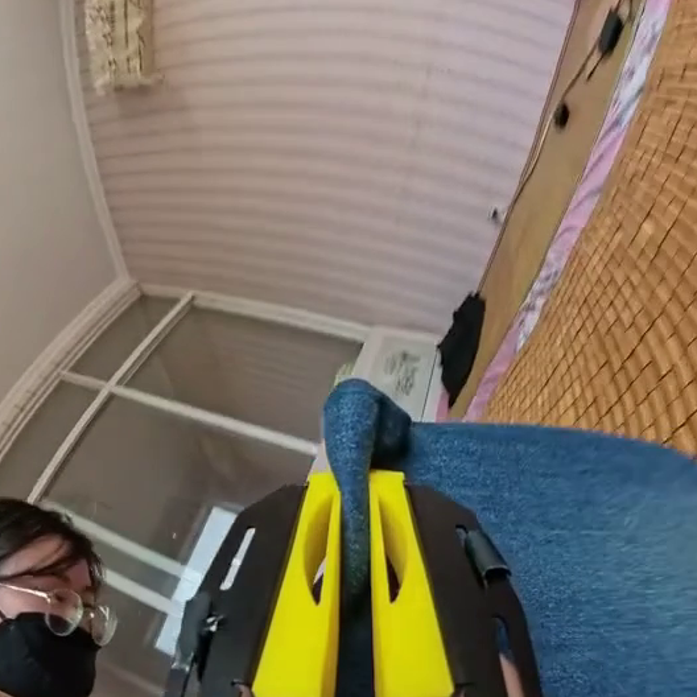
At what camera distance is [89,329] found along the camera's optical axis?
2.183 m

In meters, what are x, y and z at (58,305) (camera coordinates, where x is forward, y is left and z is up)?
(2.018, 1.838, 0.417)

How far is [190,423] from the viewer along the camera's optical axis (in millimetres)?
1788

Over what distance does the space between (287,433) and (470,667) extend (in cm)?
177.0

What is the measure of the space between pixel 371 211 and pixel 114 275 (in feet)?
6.155

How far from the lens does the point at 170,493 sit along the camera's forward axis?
5.038 feet

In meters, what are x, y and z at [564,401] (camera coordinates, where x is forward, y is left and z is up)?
(0.581, -0.375, -0.071)

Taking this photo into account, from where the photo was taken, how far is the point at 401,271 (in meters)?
1.939

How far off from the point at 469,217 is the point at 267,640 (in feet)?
6.092

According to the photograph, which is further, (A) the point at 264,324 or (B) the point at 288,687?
(A) the point at 264,324

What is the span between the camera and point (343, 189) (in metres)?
1.760

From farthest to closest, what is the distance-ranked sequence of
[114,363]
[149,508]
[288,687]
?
1. [114,363]
2. [149,508]
3. [288,687]

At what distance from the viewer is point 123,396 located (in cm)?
189.9

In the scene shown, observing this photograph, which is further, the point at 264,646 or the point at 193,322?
the point at 193,322

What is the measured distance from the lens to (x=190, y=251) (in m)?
2.189

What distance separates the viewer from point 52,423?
5.803 feet

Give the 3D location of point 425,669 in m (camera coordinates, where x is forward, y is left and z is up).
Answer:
(0.047, -0.014, -0.054)

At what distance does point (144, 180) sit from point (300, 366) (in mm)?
1456

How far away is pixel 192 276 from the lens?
231.2 centimetres

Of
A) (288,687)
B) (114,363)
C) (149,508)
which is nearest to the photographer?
(288,687)

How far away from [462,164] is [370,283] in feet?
2.534

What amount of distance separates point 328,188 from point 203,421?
1.302 metres

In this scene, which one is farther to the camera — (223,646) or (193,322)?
(193,322)
